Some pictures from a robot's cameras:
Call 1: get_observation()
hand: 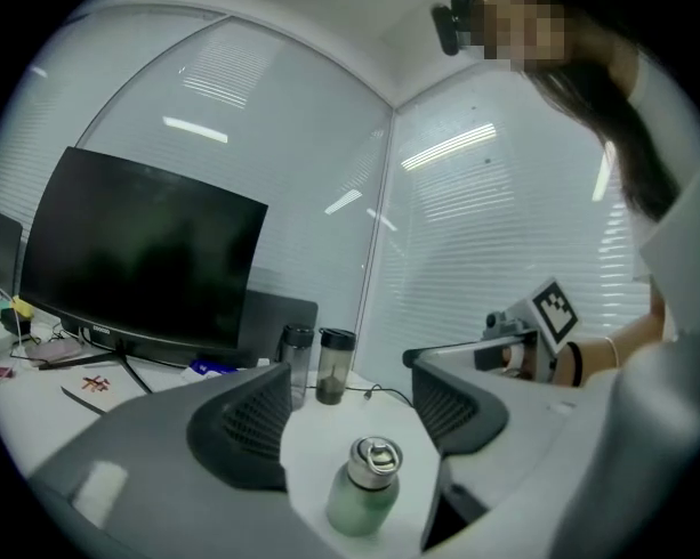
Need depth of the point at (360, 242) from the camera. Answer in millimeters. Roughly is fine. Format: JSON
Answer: {"result_mm": 752}
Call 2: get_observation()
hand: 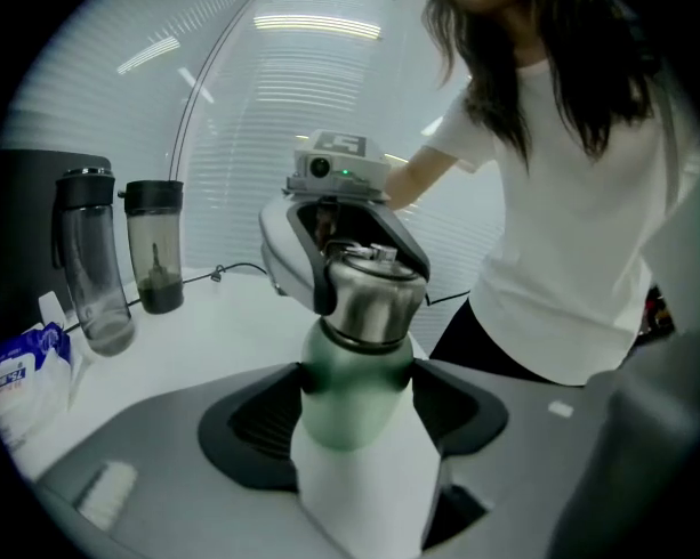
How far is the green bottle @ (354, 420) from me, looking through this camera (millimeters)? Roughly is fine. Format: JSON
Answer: {"result_mm": 93}
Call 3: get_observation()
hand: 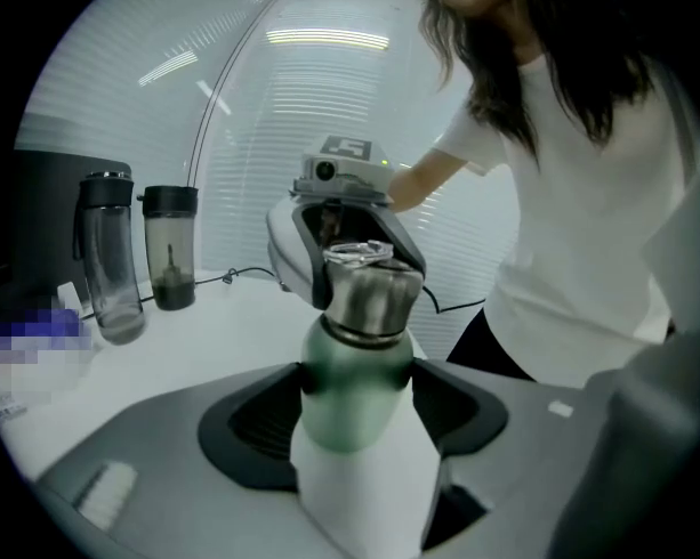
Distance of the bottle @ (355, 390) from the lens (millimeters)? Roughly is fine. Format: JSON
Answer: {"result_mm": 87}
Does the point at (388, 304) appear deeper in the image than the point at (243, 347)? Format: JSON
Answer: {"result": false}
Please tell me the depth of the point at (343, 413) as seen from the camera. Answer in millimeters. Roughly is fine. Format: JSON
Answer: {"result_mm": 91}
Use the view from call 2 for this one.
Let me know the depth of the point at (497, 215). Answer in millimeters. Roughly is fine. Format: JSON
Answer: {"result_mm": 506}
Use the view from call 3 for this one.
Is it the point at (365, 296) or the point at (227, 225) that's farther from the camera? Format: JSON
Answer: {"result": "point at (227, 225)"}
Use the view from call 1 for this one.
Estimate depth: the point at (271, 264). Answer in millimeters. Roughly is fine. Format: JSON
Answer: {"result_mm": 535}
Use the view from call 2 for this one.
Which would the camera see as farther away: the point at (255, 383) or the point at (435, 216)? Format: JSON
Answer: {"result": "point at (435, 216)"}
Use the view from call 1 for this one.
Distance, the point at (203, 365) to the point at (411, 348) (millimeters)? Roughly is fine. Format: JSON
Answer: {"result_mm": 608}
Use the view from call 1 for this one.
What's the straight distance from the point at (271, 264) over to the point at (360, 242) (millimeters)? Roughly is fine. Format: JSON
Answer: {"result_mm": 390}
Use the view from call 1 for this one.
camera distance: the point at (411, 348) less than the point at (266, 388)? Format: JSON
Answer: {"result": false}
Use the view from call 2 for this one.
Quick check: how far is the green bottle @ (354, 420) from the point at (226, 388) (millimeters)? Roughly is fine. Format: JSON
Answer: {"result_mm": 79}
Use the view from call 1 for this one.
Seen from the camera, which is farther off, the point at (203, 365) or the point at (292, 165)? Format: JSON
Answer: {"result": "point at (292, 165)"}
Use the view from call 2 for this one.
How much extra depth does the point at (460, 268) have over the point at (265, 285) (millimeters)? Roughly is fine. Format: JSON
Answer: {"result_mm": 203}
